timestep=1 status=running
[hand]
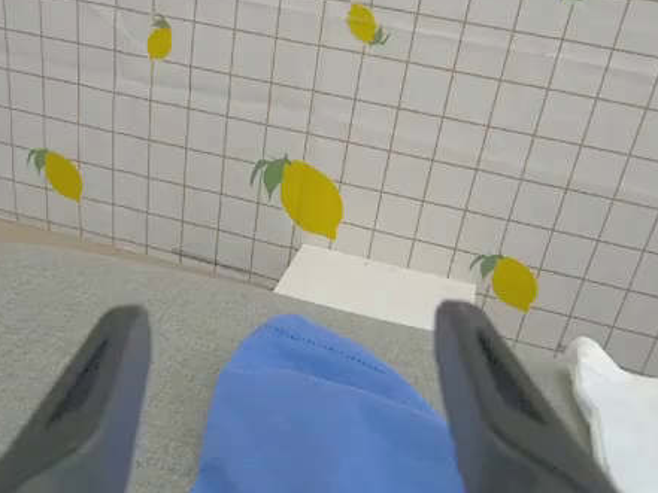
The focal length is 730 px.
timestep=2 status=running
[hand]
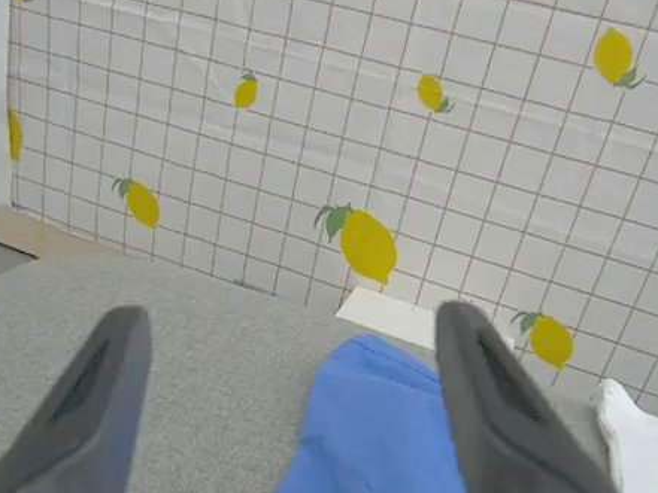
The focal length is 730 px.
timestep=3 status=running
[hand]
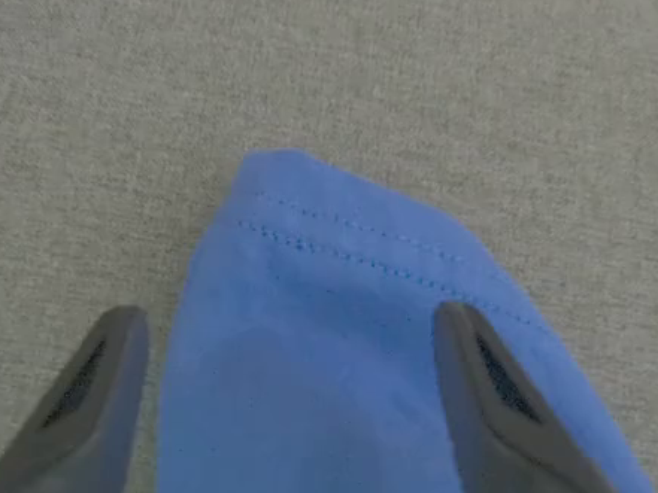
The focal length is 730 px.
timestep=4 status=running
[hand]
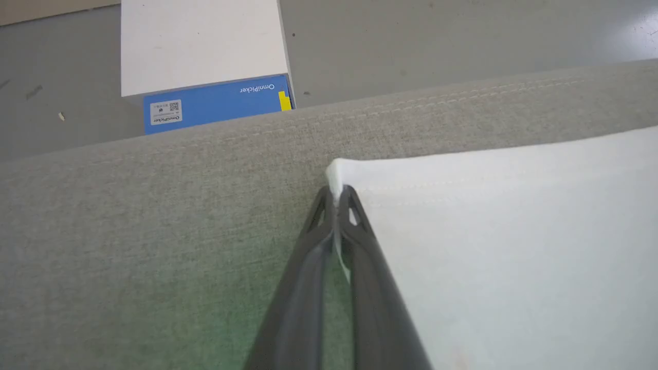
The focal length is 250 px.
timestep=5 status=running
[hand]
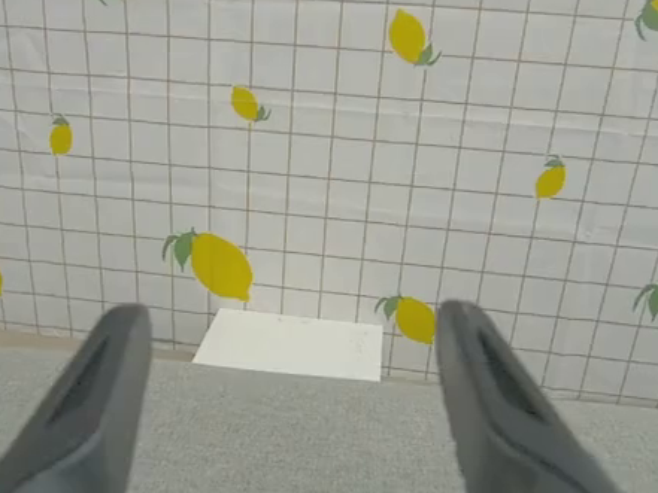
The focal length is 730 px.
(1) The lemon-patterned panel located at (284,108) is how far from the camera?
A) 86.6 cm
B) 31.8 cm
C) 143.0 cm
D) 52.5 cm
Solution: A
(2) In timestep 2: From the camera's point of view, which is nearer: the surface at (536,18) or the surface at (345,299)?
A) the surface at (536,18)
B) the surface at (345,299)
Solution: A
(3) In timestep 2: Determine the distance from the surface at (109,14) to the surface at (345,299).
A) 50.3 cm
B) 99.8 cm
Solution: A
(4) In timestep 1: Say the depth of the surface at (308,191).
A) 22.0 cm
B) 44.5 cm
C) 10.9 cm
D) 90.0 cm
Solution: D
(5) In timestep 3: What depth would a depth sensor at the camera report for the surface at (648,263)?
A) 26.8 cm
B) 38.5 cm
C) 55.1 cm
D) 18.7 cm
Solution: D
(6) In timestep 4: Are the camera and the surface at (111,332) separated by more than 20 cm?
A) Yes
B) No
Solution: B
